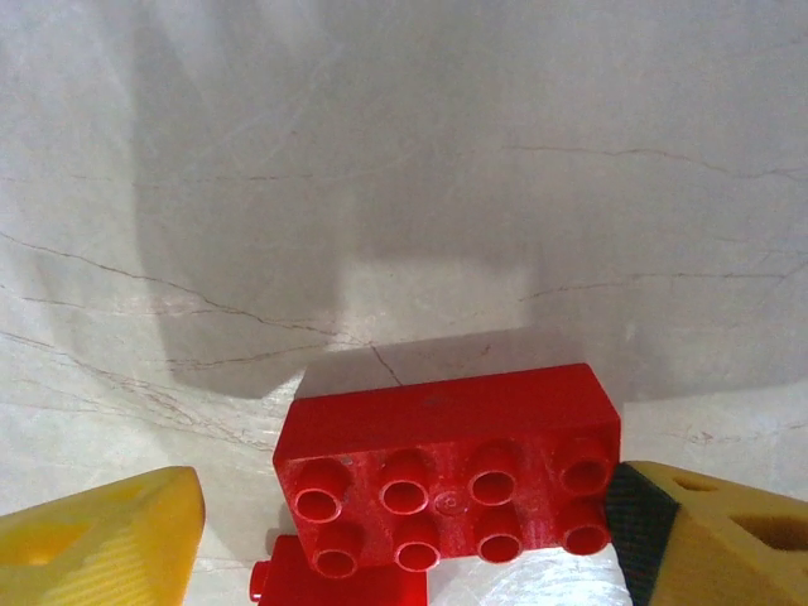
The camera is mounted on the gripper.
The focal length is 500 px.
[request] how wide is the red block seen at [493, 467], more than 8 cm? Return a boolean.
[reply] False
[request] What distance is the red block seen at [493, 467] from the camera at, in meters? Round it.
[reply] About 0.09 m.
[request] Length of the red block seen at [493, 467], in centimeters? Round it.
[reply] About 6 cm.
